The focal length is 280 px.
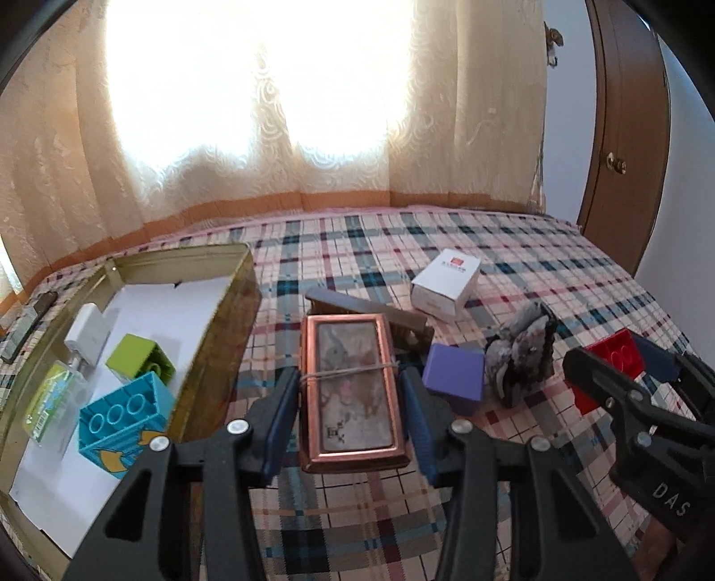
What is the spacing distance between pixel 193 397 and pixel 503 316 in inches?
9.67

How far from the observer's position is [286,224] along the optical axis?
0.374 metres

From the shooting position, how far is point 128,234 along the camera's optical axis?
0.347 m

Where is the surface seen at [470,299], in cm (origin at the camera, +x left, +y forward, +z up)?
(-11.5, 24.1, 0.6)

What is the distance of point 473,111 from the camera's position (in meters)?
0.324

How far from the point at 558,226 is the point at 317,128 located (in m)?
0.493

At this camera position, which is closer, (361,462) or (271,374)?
(361,462)

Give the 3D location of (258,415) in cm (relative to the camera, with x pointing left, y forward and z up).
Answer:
(3.1, 8.4, -3.7)

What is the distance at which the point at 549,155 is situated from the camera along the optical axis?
0.438 metres

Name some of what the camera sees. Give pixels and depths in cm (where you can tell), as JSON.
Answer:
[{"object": "small packet", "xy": [47, 400]}, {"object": "white charger", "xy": [87, 333]}, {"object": "white carton", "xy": [447, 279], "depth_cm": 22.0}, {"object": "plaid bedspread", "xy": [514, 264], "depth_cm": 29.7}, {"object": "open gold tin", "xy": [224, 322], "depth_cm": 16.1}, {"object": "dark brown comb-like bar", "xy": [358, 306], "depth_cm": 19.7}]

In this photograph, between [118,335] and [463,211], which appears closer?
[118,335]

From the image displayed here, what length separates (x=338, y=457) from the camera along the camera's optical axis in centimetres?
9.0

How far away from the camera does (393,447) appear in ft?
0.306

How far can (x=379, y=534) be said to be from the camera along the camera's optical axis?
0.099 m

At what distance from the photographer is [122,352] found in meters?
0.139

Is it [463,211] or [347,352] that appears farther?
[463,211]

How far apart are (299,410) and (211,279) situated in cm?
19.4

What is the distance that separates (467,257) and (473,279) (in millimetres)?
26
